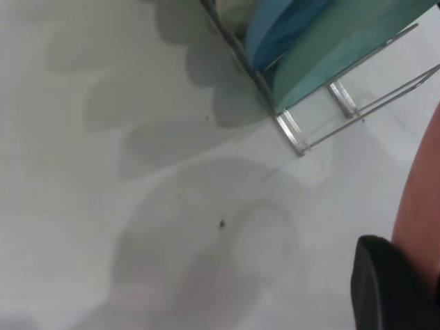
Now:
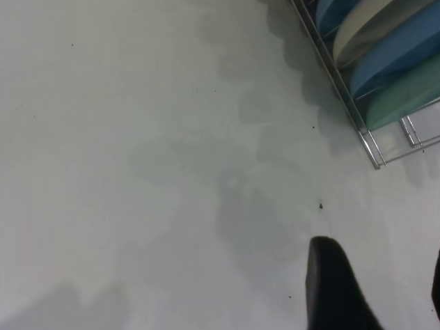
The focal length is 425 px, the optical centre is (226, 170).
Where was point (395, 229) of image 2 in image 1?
[331, 228]
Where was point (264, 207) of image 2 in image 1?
[134, 244]
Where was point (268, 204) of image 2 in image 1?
[140, 237]
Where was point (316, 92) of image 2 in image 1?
[208, 70]
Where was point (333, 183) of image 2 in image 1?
[239, 187]
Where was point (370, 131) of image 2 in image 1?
[286, 110]
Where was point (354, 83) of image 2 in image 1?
[249, 53]
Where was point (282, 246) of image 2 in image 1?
[165, 292]
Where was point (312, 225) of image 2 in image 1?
[212, 250]
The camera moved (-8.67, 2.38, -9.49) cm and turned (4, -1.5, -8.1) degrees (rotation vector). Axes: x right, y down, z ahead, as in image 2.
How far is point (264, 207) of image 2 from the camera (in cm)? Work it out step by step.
In image 1: (134, 244)
Lens distortion: small
With the camera's turn undone = (134, 244) rotated by (-4, 1.5, 8.1) degrees = (133, 261)
Disparity in x = 133 - 264 = -131 px
Pixels from centre = 133 - 226 = -93 px
Depth = (focal length * move right - pixels from centre * move ahead) / disparity = (425 * (-8.67) - (-93) * (-9.49)) / (-131) = (-3684.75 - 882.57) / (-131) = -4567.32 / (-131) = 34.9 cm
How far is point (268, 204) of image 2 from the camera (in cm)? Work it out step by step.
In image 1: (140, 237)
Lens distortion: small
With the camera's turn undone = (140, 237) rotated by (-4, 1.5, 8.1) degrees = (140, 255)
Disparity in x = 140 - 268 = -128 px
Pixels from centre = 140 - 226 = -86 px
Depth = (focal length * move right - pixels from centre * move ahead) / disparity = (425 * (-8.67) - (-86) * (-9.49)) / (-128) = (-3684.75 - 816.14) / (-128) = -4500.89 / (-128) = 35.2 cm
